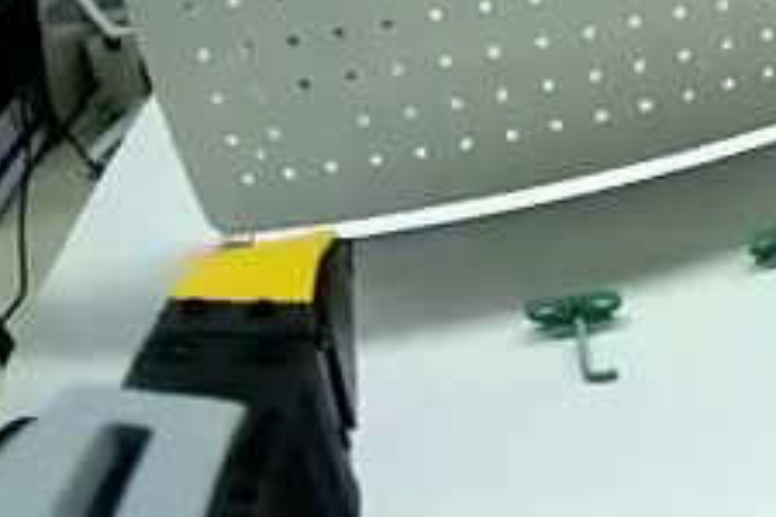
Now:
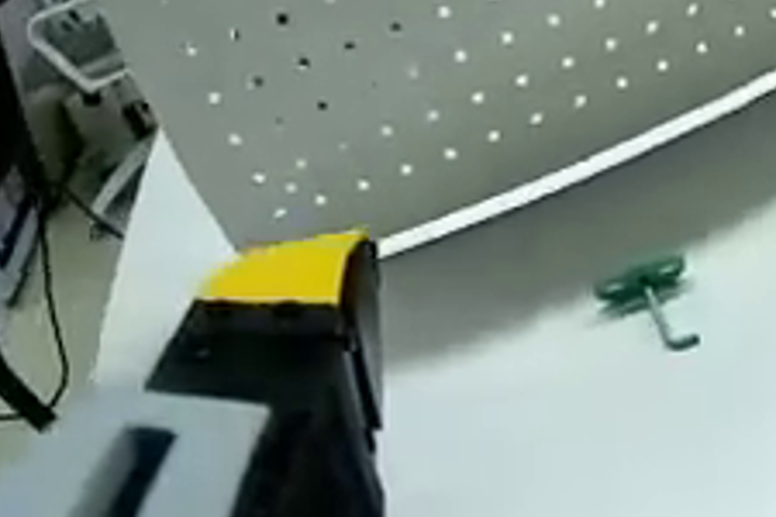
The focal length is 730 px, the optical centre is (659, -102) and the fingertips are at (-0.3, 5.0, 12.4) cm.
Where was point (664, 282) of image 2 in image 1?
[598, 315]
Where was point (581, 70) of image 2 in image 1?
[562, 96]
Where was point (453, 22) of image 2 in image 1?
[444, 27]
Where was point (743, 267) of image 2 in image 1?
[683, 314]
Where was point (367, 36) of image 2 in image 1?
[358, 26]
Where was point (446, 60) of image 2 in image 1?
[432, 62]
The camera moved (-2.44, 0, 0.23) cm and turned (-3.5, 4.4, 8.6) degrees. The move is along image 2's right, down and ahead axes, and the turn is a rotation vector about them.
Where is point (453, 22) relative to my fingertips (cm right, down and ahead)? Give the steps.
Same point in image 1: (444, 27)
Lens distortion: small
Without the rotation = (444, 27) rotated by (3.5, -4.4, -8.6) degrees = (403, 19)
Shift in x = 403 - 453 = -50 px
Pixels from centre = 403 - 659 = -256 px
Depth = (focal length * move right - pixels from centre * move ahead) / shift = (730 * (-2.44) - (-256) * 0.23) / (-50) = (-1781.2 - (-58.88)) / (-50) = -1722.32 / (-50) = 34.4 cm
Right of the camera: about -10.1 cm
Down from the camera: about 6.1 cm
From the fingertips = (right, down, depth) - fingertips = (-10.1, 6.1, 34.4) - (-0.3, 5.0, 12.4) = (-9.8, 1.1, 22.0) cm
Between the fingers? no
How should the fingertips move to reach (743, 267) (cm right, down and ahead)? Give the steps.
Same point in image 1: (683, 314)
Lens distortion: large, but it mostly cancels out here
Without the rotation = (683, 314) rotated by (3.5, -4.4, -8.6) degrees = (684, 252)
Shift in x = 684 - 743 = -59 px
Pixels from centre = 684 - 659 = 25 px
Depth = (focal length * move right - pixels from centre * move ahead) / shift = (730 * (-2.44) - 25 * 0.23) / (-59) = (-1781.2 - 5.75) / (-59) = -1786.95 / (-59) = 30.3 cm
Right of the camera: about 3.8 cm
Down from the camera: about 16.9 cm
From the fingertips = (right, down, depth) - fingertips = (3.8, 16.9, 30.3) - (-0.3, 5.0, 12.4) = (4.1, 11.9, 17.9) cm
Between the fingers? no
